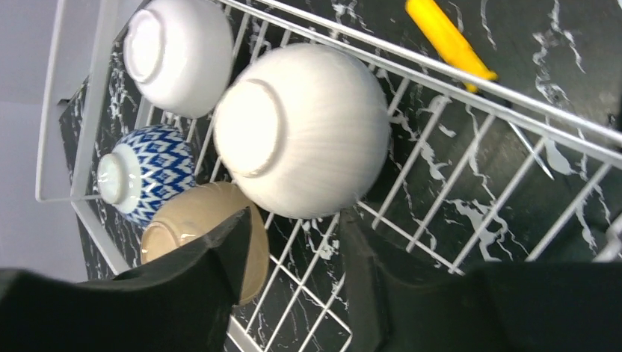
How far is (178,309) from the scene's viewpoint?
0.066 meters

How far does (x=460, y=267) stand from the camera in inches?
8.77

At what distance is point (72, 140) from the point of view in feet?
2.094

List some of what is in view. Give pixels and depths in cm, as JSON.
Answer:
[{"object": "rack", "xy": [412, 65], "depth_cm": 23.6}]

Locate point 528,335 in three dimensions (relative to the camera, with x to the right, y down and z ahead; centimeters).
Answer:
(2.0, 1.5, 3.0)

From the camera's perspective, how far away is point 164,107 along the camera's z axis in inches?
11.70

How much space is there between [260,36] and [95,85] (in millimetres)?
172

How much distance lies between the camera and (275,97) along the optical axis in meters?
0.178

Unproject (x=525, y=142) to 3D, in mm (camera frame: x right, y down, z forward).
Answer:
(132, -21, 197)

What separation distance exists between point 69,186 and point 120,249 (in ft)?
0.798

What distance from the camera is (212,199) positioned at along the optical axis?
0.860 feet

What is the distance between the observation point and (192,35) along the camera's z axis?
26.2cm

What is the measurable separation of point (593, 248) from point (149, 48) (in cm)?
34.0

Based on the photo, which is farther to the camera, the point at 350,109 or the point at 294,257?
the point at 294,257

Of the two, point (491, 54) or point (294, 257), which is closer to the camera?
point (491, 54)

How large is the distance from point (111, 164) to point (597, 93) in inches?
14.69

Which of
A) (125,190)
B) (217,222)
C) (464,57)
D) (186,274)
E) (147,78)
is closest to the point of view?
(186,274)

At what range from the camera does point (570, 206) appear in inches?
7.32
